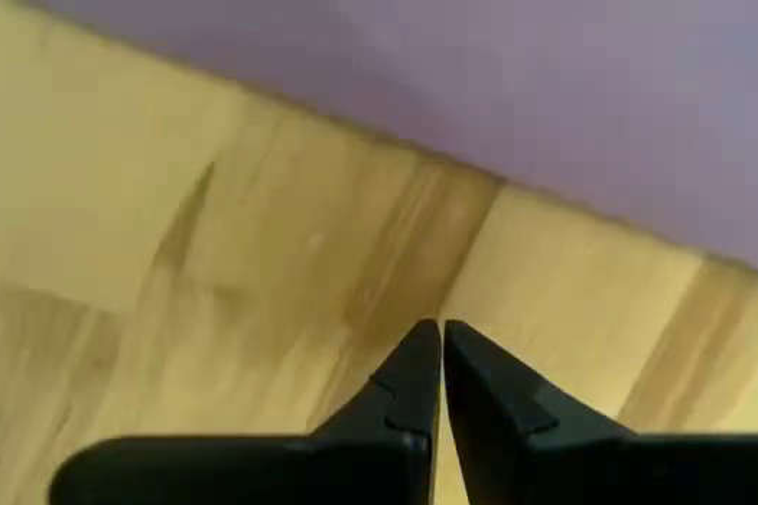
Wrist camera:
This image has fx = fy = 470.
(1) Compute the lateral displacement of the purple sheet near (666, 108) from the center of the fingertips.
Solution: Right: 58 millimeters
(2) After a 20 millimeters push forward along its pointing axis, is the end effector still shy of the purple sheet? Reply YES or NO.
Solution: YES
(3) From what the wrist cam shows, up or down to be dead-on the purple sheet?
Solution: Up
